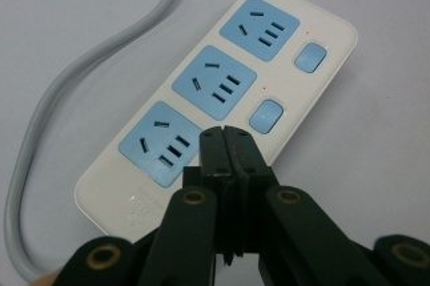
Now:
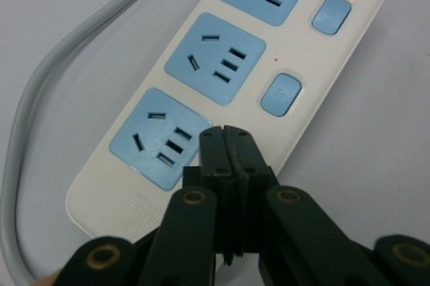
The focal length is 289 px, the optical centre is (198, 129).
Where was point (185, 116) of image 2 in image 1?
[186, 127]
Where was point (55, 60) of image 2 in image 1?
[73, 71]
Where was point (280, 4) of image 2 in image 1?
[270, 45]
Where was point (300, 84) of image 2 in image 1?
[282, 109]
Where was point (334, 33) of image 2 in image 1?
[312, 72]
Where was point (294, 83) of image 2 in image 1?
[277, 108]
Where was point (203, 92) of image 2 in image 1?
[202, 108]
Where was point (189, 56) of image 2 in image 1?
[193, 78]
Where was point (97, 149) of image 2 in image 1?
[108, 148]
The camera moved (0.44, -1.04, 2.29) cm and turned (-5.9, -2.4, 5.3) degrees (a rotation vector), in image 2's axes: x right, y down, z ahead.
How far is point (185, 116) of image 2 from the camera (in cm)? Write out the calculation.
Match in image 1: (186, 127)
Lens distortion: small
Corrected for the turn = (186, 127) rotated by (5.9, 2.4, -5.3) degrees = (197, 98)
Disparity in y = 98 − 116 = -18 px
Pixels from centre = 98 − 129 = -31 px
Depth = (focal length × move down − pixels from centre × move ahead) / disparity = (289 × (-1.04) − (-31) × 2.29) / (-18) = (-300.56 − (-70.99)) / (-18) = -229.57 / (-18) = 12.8 cm
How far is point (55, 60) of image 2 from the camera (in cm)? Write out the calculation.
Match in image 1: (73, 71)
Lens distortion: small
Corrected for the turn = (73, 71) rotated by (5.9, 2.4, -5.3) degrees = (78, 52)
Disparity in x = 78 − 55 = 23 px
Pixels from centre = 78 − 198 = -120 px
Depth = (focal length × move right − pixels from centre × move ahead) / disparity = (289 × 0.44 − (-120) × 2.29) / 23 = (127.16 − (-274.8)) / 23 = 401.96 / 23 = 17.5 cm
